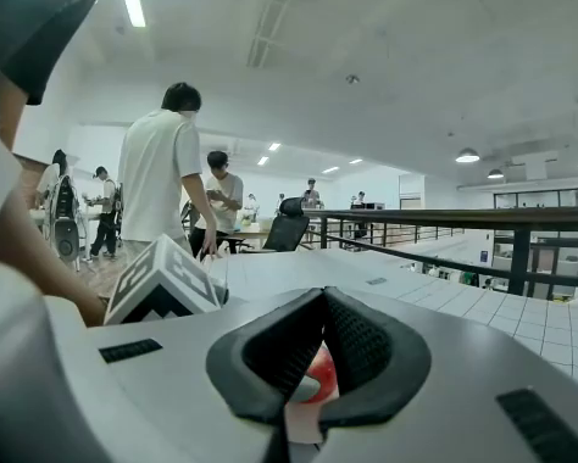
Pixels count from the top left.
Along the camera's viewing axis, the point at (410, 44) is 1.39 m out.
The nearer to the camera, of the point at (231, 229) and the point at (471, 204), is the point at (231, 229).
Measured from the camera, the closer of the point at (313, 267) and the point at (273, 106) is the point at (313, 267).
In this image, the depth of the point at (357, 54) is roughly 1.88 m.
